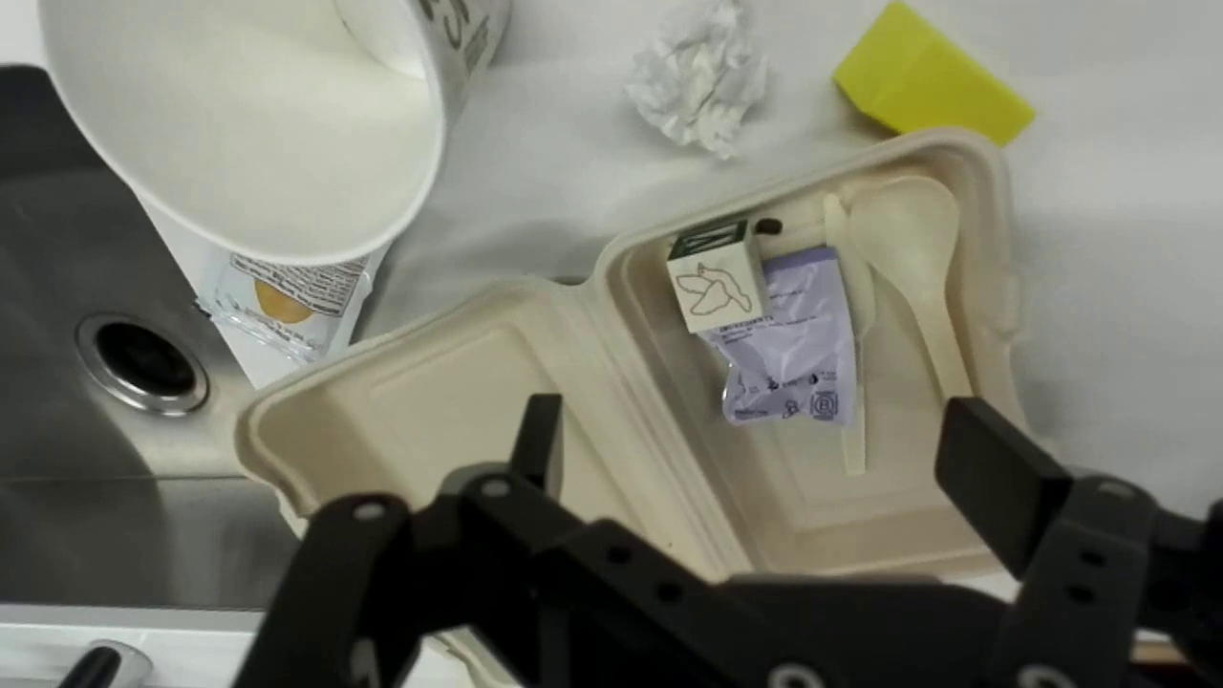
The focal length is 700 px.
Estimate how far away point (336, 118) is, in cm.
21.0
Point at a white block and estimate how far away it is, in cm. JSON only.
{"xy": [715, 256], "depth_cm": 25.1}
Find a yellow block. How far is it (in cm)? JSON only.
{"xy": [911, 79], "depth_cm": 21.6}
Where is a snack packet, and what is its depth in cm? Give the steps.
Location: (787, 350)
Opposite edges: (763, 263), (791, 417)
Size in pixels = √((791 - 763)² + (417 - 263)²) = 157 px
True size ≈ 6.5 cm
Distance = focal length × true size / size in pixels = 700 × 6.5 / 157 = 29.0 cm
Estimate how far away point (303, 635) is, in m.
0.083
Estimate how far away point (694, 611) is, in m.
0.080
